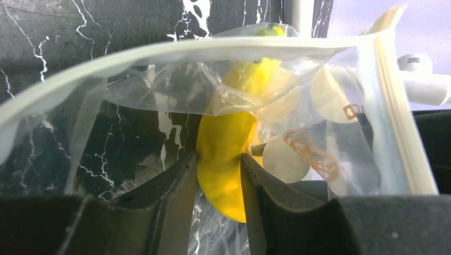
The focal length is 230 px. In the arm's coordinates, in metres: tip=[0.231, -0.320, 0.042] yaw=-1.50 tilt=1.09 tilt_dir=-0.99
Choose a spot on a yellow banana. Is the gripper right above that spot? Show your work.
Yellow banana: at (226, 130)
Going straight down, the gripper lands at: (217, 157)
Error right in the picture ≈ 0.001 m
Error up in the picture ≈ 0.020 m
Picture right, in the arm's axes = (cos(yaw), sin(yaw)) = (cos(-1.50), sin(-1.50)) = (0.071, -0.997)
Picture up, in the arm's axes = (-sin(yaw), cos(yaw)) = (0.997, 0.071)
Move = error right × picture right + error up × picture up = 0.001 × (0.071, -0.997) + 0.020 × (0.997, 0.071) = (0.020, 0.000) m
Target = tip + move = (0.231, -0.320) + (0.020, 0.000) = (0.251, -0.320) m
Distance to move = √(0.020² + 0.000²) = 0.02000 m
Lined up (within 0.02 m)? 0.02000 ≥ 0.02, so no
